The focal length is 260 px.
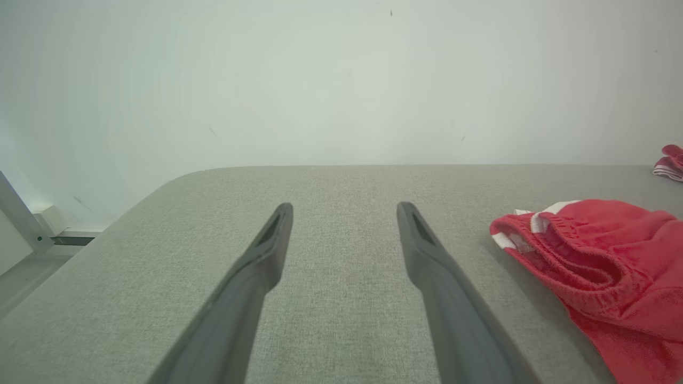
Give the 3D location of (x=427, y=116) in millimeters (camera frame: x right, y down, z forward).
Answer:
(193, -194, 582)

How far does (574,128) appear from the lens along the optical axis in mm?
582

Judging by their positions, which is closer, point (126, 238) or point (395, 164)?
point (126, 238)

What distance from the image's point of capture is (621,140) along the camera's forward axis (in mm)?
591

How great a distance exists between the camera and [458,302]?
0.222 ft

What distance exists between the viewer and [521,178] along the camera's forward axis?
0.40 meters

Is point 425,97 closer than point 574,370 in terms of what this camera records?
No

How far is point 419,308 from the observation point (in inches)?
8.35

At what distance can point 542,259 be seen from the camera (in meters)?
0.22

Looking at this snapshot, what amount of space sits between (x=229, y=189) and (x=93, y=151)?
1.789ft

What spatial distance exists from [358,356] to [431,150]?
536mm

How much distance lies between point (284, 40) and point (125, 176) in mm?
555

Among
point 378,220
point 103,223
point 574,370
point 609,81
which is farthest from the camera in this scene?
point 103,223

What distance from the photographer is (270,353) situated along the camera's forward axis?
7.33 inches

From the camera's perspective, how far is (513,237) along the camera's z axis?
0.783ft

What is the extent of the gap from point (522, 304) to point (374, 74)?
49.3 cm

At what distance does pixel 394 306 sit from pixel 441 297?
0.508 feet

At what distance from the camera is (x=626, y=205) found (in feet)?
0.76

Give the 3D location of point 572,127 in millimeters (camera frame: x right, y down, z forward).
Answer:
(539, -174, 582)

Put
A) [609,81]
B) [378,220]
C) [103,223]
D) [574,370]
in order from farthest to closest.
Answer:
[103,223] → [609,81] → [378,220] → [574,370]

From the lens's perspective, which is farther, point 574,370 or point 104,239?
point 104,239

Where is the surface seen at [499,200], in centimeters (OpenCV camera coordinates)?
(21.0, -0.3, 34.0)

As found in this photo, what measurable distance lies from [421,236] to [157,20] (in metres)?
0.69
